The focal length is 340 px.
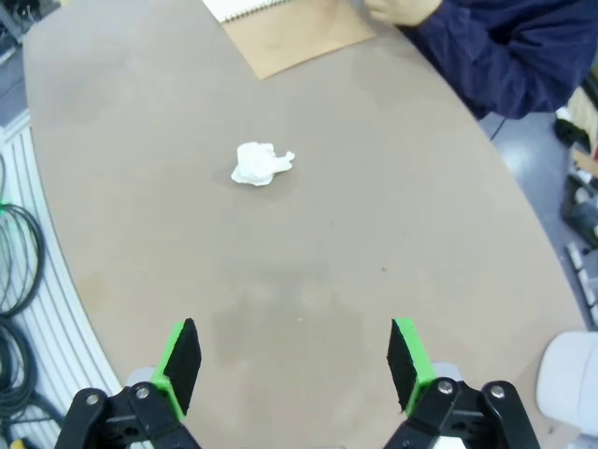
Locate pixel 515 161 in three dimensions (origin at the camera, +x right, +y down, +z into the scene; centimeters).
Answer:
(107.7, -35.9, 142.6)

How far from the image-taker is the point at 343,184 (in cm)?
40.7

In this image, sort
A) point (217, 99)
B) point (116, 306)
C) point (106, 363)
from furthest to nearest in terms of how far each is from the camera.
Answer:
point (106, 363) > point (217, 99) > point (116, 306)

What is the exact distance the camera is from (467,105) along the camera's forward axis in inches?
18.69

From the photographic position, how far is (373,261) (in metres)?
0.39

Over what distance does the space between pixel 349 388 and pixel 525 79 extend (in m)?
0.50

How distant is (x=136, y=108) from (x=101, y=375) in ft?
1.40

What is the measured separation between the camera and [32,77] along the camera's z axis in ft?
1.39

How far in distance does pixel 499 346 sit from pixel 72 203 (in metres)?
0.60

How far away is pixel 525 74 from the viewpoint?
39.5 centimetres

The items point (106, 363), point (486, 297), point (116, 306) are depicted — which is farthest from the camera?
point (106, 363)

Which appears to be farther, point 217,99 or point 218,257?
point 217,99

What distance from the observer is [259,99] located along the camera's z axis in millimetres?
426

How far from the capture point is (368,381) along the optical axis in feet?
1.19

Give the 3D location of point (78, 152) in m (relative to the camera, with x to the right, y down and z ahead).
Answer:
(-0.311, -0.114, 0.399)

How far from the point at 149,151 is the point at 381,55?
36.1cm

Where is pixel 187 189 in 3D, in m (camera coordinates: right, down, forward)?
(-0.135, -0.054, 0.396)

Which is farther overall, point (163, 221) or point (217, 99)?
point (217, 99)

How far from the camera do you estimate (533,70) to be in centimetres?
38.6

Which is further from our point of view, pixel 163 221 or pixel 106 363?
pixel 106 363

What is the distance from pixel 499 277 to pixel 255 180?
1.109 feet

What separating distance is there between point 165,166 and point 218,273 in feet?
0.50

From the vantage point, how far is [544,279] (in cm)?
39.7
